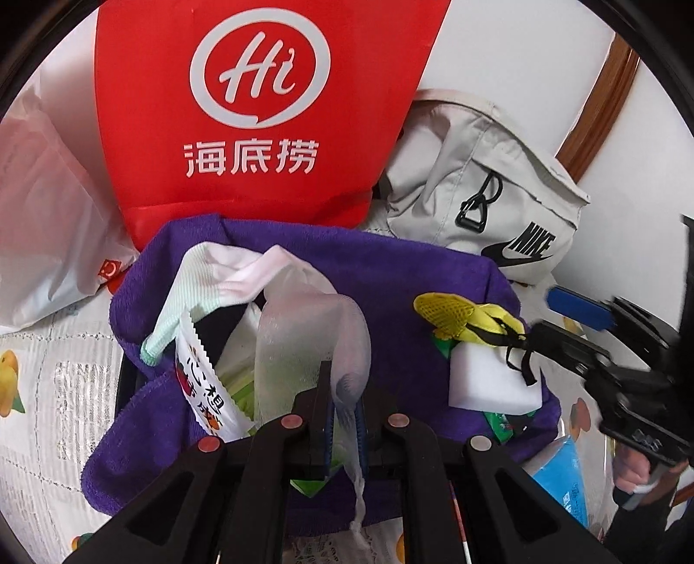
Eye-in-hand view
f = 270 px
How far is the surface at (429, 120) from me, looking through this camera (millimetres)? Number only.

198

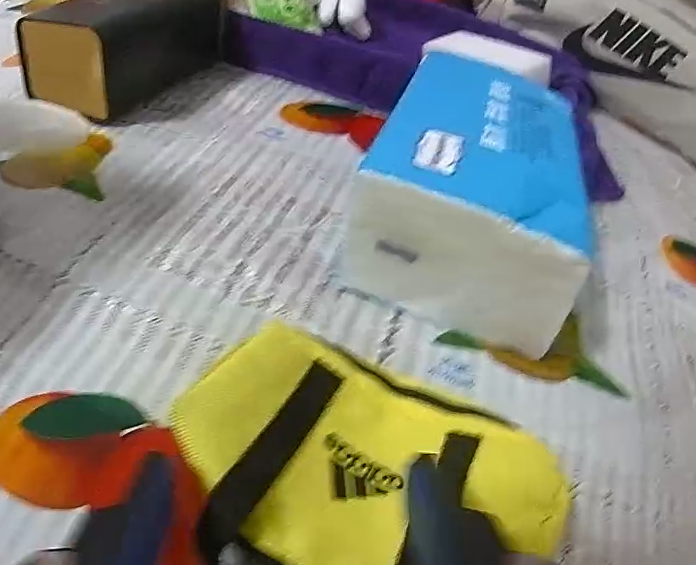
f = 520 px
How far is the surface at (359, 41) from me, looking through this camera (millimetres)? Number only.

414

